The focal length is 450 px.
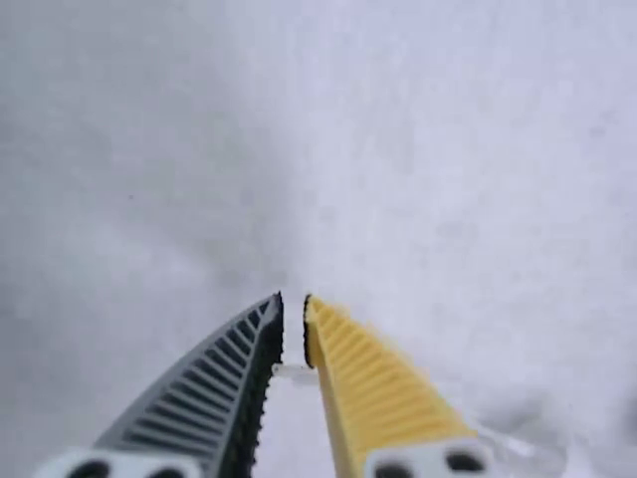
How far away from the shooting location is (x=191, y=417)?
0.279 ft

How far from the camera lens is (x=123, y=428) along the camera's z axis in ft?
0.272

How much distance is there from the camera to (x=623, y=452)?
0.162 metres

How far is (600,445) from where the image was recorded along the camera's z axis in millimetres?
159

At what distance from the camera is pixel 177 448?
0.260 ft
